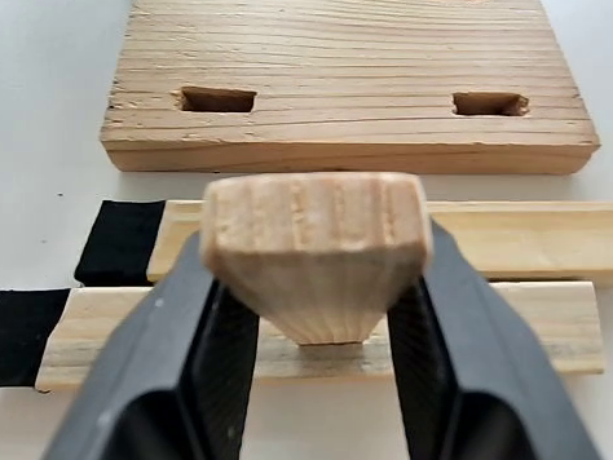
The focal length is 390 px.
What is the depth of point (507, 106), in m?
0.191
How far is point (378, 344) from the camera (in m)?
0.117
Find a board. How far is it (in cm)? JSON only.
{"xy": [261, 65], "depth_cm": 18.8}
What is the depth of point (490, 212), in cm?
16.1
